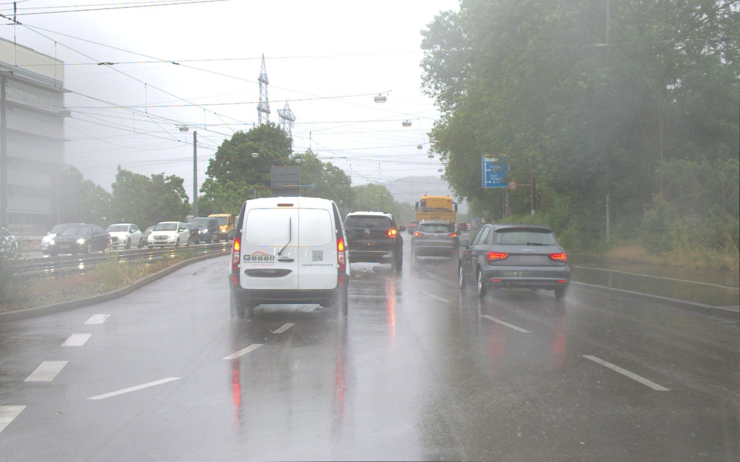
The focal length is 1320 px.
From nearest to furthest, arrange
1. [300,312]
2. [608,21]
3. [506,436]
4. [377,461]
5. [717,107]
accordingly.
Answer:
[377,461], [506,436], [300,312], [717,107], [608,21]

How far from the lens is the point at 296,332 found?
1866cm

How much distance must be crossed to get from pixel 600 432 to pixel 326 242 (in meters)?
9.39

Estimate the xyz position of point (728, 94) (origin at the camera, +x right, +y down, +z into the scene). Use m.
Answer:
(11.78, -4.27, 43.09)

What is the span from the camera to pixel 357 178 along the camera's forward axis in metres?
18.5

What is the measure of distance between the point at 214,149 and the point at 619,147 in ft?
90.8

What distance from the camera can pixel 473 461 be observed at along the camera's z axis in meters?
8.34

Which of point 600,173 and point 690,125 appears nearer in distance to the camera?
point 690,125

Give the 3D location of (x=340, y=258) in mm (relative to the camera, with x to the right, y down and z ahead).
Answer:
(-388, 452, 18566)

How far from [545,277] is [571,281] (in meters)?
0.47

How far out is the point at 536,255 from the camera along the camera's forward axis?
77.0 feet

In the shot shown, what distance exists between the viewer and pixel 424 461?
8435 mm

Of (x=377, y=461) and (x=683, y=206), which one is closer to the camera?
(x=377, y=461)

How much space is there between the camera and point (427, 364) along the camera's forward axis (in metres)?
13.5

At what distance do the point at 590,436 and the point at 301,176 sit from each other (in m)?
9.64

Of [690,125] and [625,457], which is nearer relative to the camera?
[625,457]

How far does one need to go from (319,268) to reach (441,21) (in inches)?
2427

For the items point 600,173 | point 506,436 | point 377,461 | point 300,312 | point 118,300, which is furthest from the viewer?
point 600,173

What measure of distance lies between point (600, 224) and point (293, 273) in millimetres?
32144

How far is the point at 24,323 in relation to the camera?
59.1ft

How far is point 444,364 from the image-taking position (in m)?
13.6

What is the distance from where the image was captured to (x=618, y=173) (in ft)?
149

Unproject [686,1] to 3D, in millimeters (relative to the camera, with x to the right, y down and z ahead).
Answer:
(11534, -8091, 47820)
